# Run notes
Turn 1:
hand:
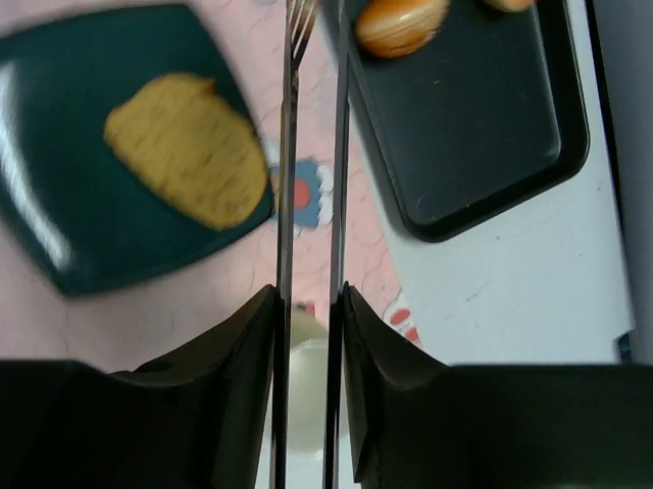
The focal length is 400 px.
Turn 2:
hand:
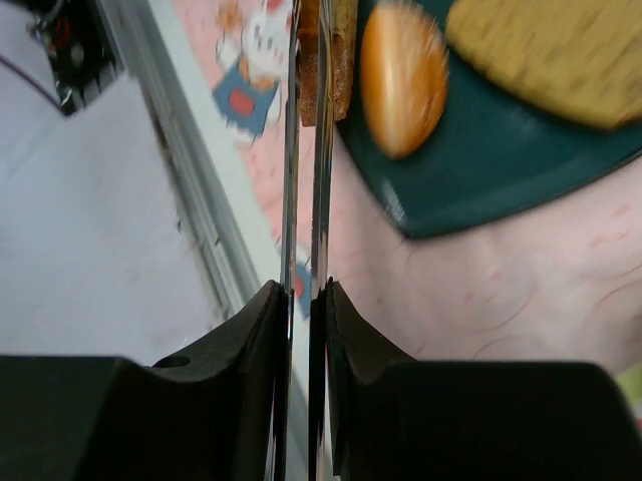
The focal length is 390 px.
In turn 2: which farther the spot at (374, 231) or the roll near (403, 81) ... the spot at (374, 231)
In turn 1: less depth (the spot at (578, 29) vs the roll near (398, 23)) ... the roll near (398, 23)
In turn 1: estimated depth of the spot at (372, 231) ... 37.9 centimeters
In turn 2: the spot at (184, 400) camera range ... 3.9 centimeters
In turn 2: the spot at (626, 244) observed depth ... 21.0 centimeters
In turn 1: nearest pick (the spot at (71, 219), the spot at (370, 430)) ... the spot at (370, 430)
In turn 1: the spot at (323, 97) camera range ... 34.3 centimeters
